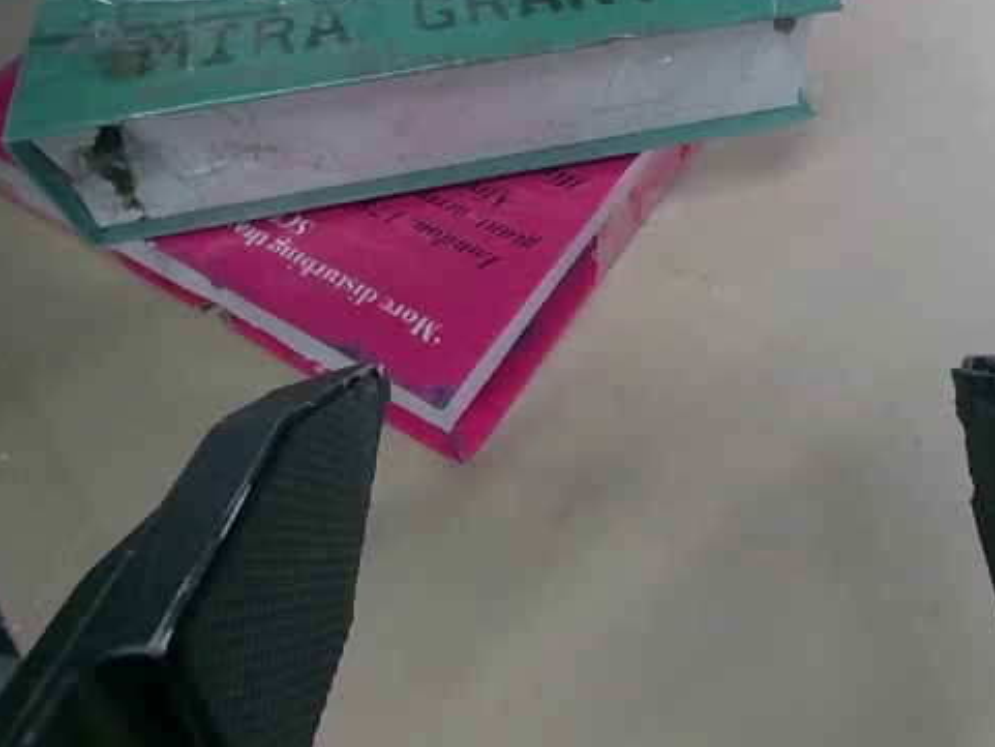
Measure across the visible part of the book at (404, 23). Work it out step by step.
True size ≈ 15.7 cm
Opposite edges: (36, 23), (809, 23)
Apparent size = 809 - 36 = 773 px
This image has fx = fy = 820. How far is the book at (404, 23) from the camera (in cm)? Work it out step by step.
Distance from the camera = focal length × true size / apparent size = 820 × 15.7 / 773 = 16.7 cm
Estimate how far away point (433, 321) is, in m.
0.15
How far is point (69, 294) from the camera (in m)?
0.17
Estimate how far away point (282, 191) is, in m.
0.17
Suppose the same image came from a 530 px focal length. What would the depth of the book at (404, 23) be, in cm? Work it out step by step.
Distance from the camera = focal length × true size / apparent size = 530 × 15.7 / 773 = 10.8 cm
